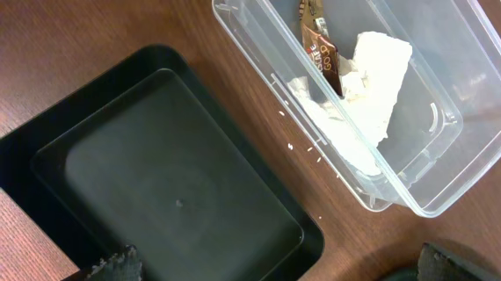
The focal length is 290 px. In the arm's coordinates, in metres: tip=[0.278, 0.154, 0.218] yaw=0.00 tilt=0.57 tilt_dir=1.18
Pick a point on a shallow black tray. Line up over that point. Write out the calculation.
Shallow black tray: at (134, 169)
Where the gripper would land: (231, 202)
Gap right in the image ≈ -0.102 m
Gap up in the image ≈ 0.035 m
Image right, in the arm's axes = (cos(yaw), sin(yaw)) = (cos(0.00), sin(0.00)) = (1.000, 0.000)
Image up, in the arm's axes = (-sin(yaw), cos(yaw)) = (0.000, 1.000)
Move = gap right · image right + gap up · image up = -0.102 · (1.000, 0.000) + 0.035 · (0.000, 1.000) = (-0.102, 0.035) m
Goal = tip + move = (0.278, 0.154) + (-0.102, 0.035) = (0.176, 0.189) m
Length of the move = √((-0.102)² + 0.035²) = 0.108 m
Lined up already (within 0.02 m)? 0.108 ≥ 0.02, so no
